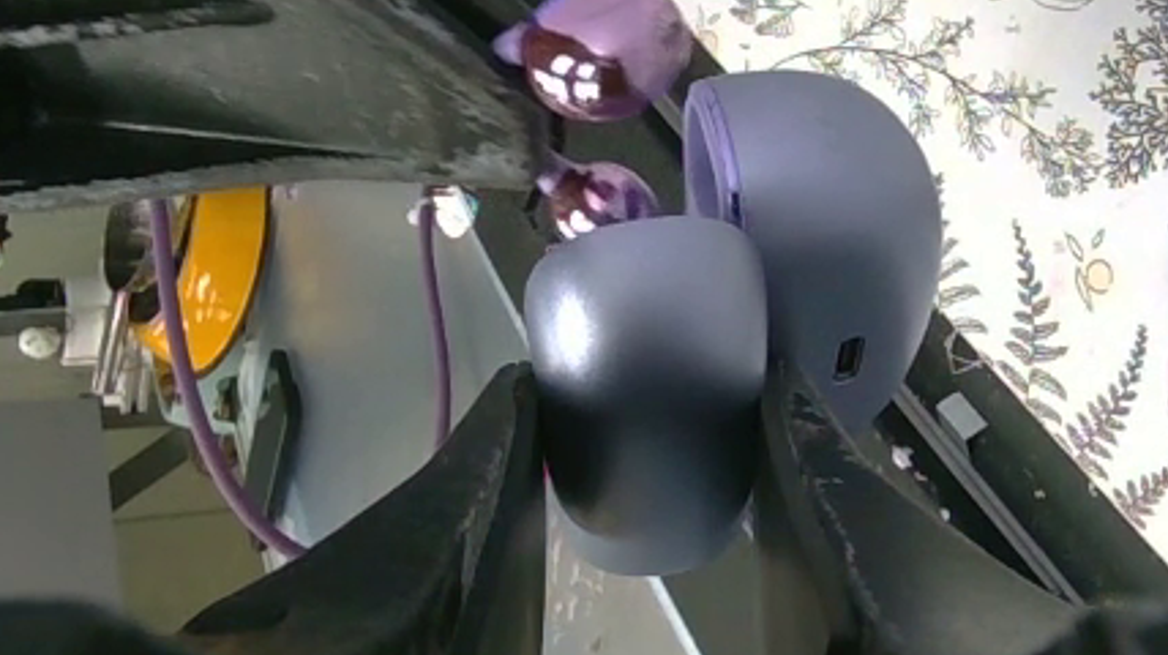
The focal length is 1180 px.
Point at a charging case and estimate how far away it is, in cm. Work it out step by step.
Position in the image: (811, 173)
Edge pixels: (736, 73), (913, 352)
Size in the image = √((913 - 736)² + (352 - 73)²) = 330 px
Physical size ≈ 3.9 cm
Depth = focal length × physical size / size in the image = 1180 × 3.9 / 330 = 13.9 cm
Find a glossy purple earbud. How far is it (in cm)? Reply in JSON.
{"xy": [601, 50], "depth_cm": 12.6}
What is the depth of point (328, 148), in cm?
14.8
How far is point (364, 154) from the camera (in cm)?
14.6
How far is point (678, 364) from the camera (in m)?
0.120
